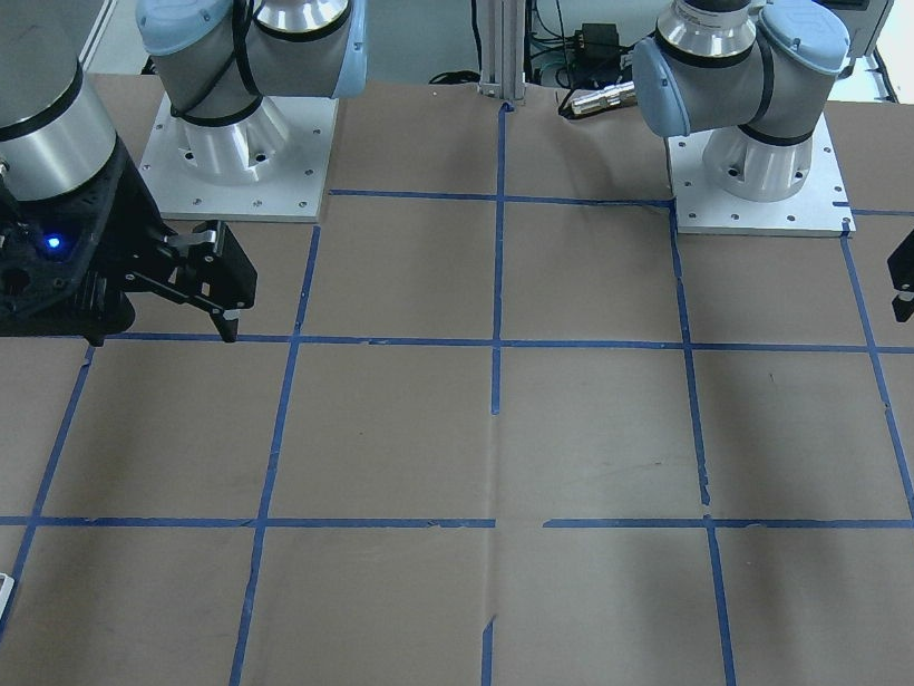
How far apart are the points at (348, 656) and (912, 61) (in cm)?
259.8
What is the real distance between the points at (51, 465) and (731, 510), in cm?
75.9
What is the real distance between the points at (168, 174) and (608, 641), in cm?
86.1
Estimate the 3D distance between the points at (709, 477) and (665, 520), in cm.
7.5
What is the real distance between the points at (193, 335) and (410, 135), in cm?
43.6
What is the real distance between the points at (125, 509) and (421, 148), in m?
0.633
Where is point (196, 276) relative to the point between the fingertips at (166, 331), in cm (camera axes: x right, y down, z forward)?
4.5, -3.2, -5.1
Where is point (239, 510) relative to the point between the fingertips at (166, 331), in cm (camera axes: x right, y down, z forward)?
-6.3, 16.6, 28.3
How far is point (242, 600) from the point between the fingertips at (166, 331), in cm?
34.9
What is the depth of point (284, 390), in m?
0.925
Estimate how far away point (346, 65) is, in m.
0.926
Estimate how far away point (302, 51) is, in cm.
90.2
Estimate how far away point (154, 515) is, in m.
0.838
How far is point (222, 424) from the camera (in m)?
0.900
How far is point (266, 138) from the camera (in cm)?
104.8
